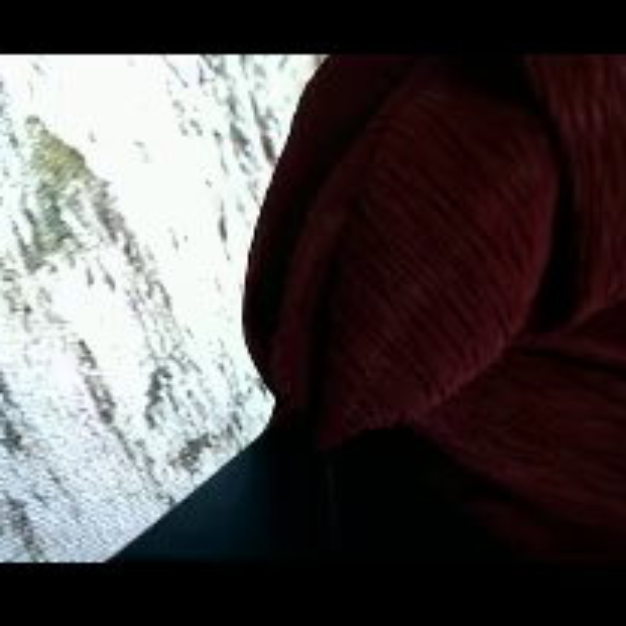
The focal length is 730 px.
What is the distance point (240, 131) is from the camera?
20.7 cm

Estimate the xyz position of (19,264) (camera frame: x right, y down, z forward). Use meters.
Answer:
(-0.087, -0.014, 0.213)

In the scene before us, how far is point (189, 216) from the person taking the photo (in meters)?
0.214

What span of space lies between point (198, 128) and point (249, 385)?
83mm

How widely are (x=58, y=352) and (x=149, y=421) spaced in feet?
0.121

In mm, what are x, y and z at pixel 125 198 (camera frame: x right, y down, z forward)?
(-54, -33, 210)

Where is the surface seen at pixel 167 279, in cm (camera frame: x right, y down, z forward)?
(-4.4, -1.0, 22.0)

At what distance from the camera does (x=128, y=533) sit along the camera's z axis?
0.251 meters

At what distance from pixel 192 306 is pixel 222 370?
0.024 meters

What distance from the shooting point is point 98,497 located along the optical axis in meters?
0.244

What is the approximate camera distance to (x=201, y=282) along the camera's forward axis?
222 millimetres

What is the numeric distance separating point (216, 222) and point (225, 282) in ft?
0.063

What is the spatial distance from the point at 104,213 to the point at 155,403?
0.064 m

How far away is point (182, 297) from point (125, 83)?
64 millimetres

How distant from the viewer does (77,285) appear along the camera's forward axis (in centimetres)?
21.7

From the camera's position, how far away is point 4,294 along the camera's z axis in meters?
0.216

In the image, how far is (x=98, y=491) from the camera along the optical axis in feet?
0.798

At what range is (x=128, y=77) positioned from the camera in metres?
0.198
